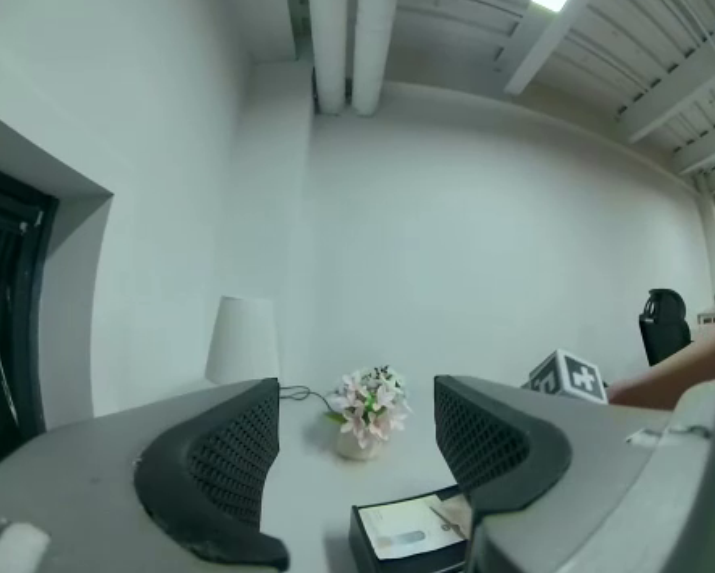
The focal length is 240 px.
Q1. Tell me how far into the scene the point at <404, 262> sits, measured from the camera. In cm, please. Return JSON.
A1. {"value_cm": 129}

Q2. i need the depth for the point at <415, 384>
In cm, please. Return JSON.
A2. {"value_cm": 127}

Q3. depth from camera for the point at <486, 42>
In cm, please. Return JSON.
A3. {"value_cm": 109}

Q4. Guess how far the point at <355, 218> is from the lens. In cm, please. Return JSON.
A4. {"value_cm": 128}

